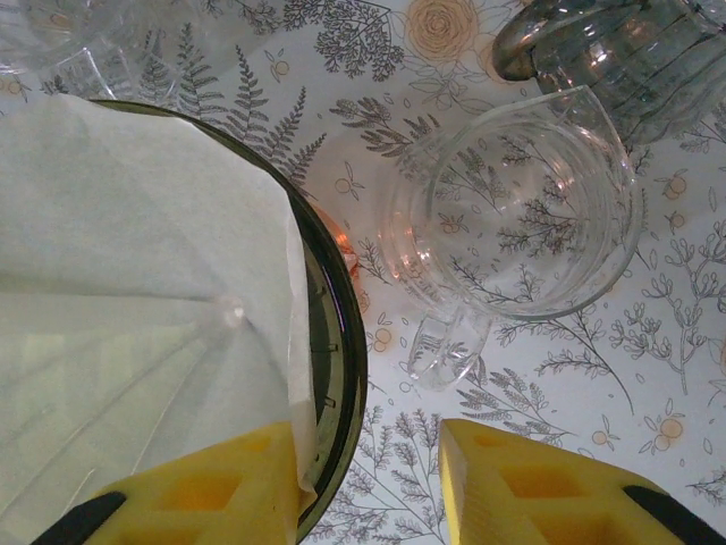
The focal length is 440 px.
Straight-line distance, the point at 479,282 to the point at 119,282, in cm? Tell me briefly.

18.4 cm or so.

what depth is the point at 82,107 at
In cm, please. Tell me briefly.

Depth: 7.8 cm.

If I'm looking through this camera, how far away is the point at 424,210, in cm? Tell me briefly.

Maybe 25.0 cm.

